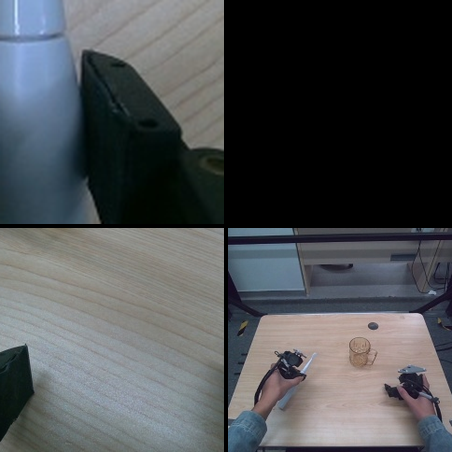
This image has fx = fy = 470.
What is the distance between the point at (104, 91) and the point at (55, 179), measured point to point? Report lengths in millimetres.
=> about 19 mm
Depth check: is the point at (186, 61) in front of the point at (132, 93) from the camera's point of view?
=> no
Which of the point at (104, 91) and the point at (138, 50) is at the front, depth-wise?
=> the point at (104, 91)
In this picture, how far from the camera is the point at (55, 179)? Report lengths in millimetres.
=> about 92 mm
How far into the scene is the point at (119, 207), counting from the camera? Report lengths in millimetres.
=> about 83 mm
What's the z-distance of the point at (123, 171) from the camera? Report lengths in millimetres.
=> about 81 mm
